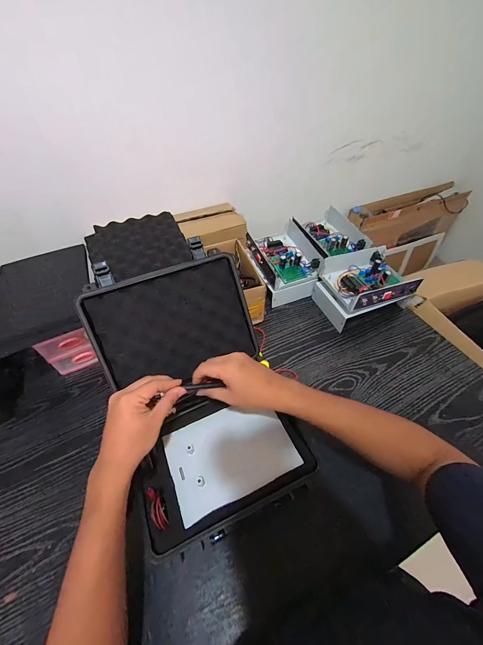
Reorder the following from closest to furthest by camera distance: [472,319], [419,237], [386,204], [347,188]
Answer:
[472,319]
[347,188]
[386,204]
[419,237]

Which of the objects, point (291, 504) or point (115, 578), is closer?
point (115, 578)

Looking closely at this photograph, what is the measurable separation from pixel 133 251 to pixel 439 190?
1.840 meters

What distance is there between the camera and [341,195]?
4.772 feet

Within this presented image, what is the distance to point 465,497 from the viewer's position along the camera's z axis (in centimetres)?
31.4

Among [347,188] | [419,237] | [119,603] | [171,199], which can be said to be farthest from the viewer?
[419,237]

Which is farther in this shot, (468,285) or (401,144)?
(401,144)

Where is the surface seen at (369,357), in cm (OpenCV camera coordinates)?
(31.6, 8.5, 66.2)

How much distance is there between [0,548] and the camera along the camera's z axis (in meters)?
0.445

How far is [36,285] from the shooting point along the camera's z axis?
60.3cm

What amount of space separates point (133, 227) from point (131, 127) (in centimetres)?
69.5

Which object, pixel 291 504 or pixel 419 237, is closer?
pixel 291 504

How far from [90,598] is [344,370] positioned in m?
0.566

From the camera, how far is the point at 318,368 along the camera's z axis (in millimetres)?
635

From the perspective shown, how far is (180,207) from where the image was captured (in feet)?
4.254

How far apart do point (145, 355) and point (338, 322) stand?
478 mm

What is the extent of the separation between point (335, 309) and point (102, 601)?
0.658 m

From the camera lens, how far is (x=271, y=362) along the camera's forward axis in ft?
2.172

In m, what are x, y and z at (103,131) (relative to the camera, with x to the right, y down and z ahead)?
(-0.544, -0.752, 1.060)

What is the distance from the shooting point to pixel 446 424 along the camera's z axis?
22.13 inches

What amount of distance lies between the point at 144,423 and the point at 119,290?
8.90 inches

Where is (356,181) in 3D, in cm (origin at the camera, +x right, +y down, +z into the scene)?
(61.0, -74.6, 142.4)

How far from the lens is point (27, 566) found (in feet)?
1.393
